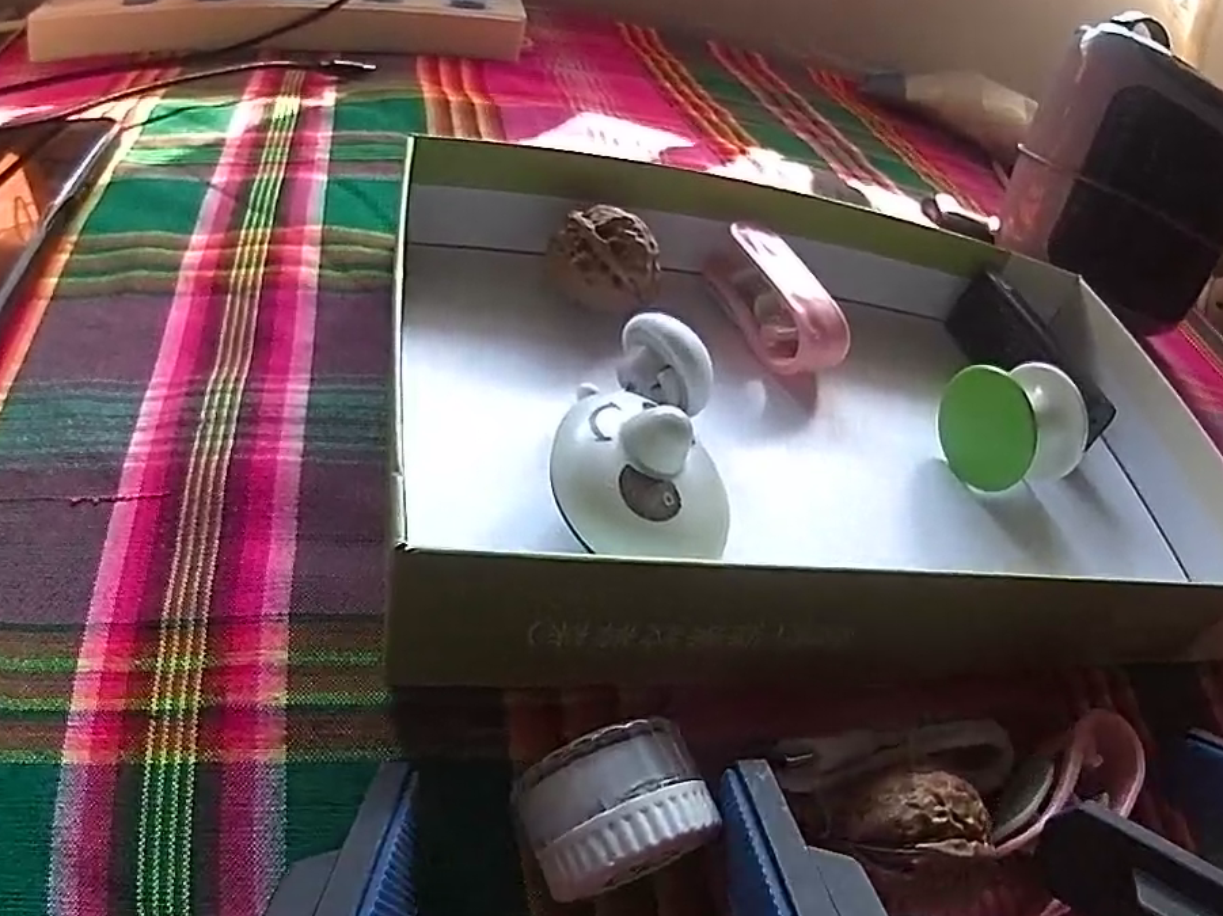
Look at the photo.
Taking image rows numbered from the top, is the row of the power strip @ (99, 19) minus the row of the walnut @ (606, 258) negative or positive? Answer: negative
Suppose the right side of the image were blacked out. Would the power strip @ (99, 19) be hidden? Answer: no
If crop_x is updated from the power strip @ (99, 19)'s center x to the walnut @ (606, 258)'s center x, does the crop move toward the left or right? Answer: right
